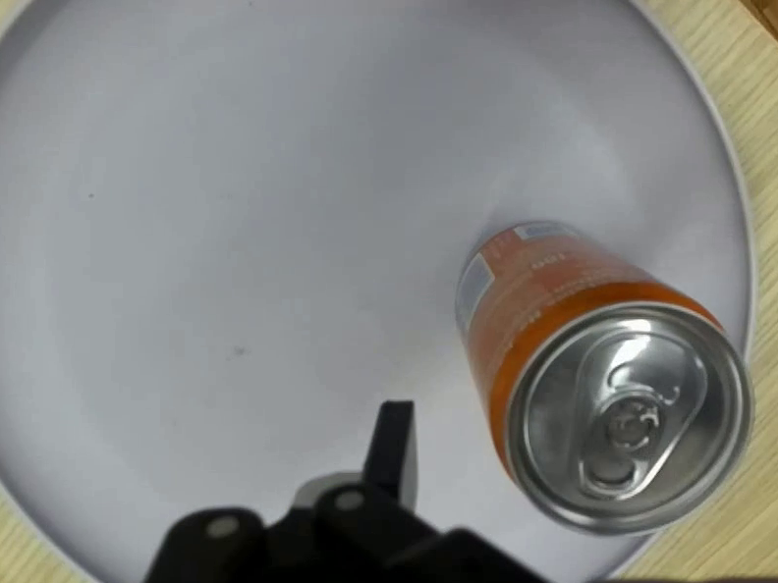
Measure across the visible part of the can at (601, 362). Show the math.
Real span ≈ 5.3 cm
Endpoints: (526, 493), (651, 277)
Span in pixels = √((651 - 526)² + (493 - 277)²) = 250 px
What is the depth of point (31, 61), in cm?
20.8
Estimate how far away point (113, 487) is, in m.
0.26
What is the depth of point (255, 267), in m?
0.24
